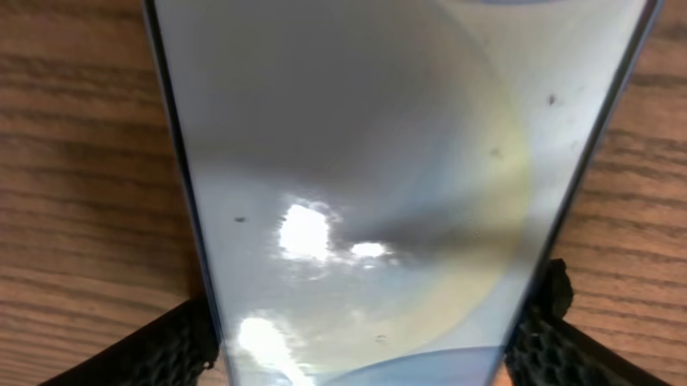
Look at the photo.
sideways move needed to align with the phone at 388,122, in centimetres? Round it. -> right: 1
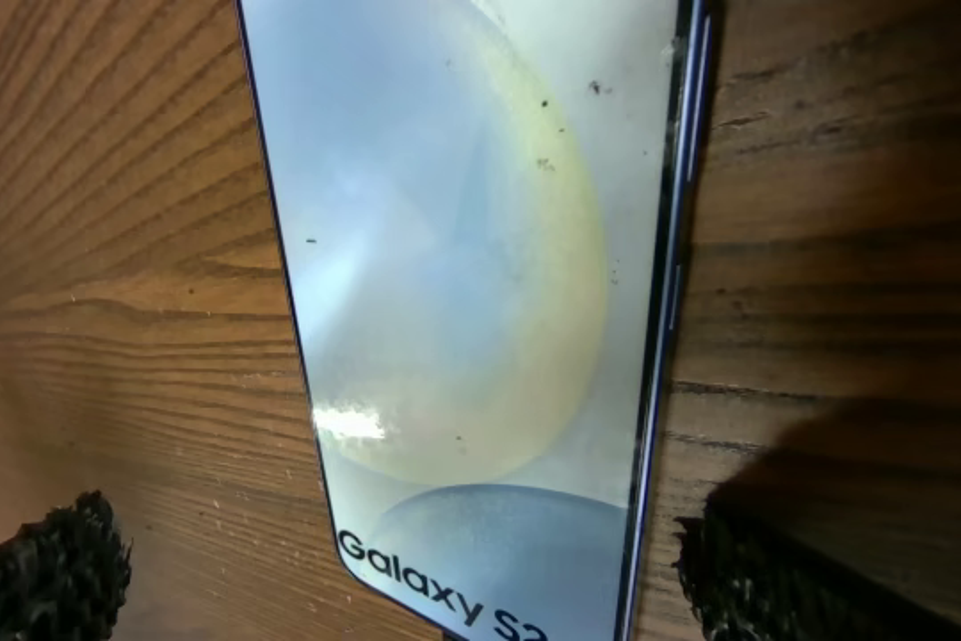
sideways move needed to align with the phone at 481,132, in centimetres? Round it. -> right: 1
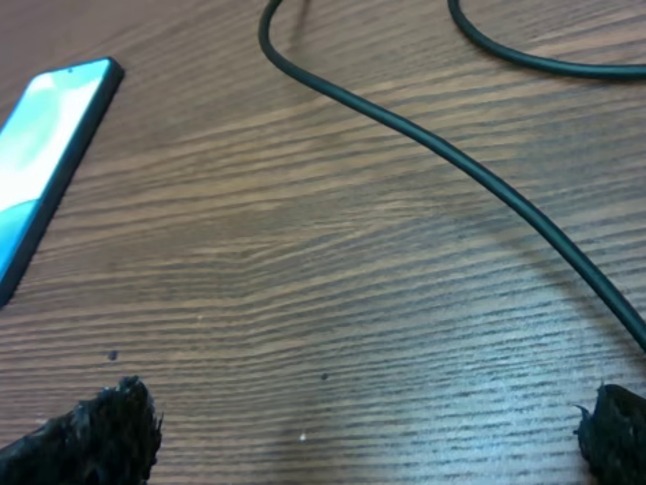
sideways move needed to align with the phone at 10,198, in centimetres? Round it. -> left: 20
